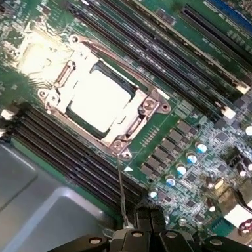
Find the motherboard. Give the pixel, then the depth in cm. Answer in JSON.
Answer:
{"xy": [200, 106], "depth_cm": 21.0}

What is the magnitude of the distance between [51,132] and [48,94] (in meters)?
0.036

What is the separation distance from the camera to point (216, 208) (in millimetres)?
238

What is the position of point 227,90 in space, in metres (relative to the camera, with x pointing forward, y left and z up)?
(0.202, -0.079, 0.027)

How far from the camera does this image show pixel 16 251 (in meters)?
0.172

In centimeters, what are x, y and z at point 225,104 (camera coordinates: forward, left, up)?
(21.0, -8.1, 1.7)

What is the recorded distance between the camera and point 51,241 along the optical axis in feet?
0.647

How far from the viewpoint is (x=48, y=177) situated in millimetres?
251

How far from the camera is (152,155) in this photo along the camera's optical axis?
23.3 centimetres

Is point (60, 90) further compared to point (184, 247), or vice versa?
point (60, 90)

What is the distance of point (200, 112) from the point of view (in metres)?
0.218

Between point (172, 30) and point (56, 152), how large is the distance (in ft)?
0.483

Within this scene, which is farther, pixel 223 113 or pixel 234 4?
pixel 223 113

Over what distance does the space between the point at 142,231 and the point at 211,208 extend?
0.454 ft

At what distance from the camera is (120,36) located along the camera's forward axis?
0.211 metres

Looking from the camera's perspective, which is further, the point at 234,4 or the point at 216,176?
the point at 216,176

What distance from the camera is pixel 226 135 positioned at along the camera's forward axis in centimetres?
21.9
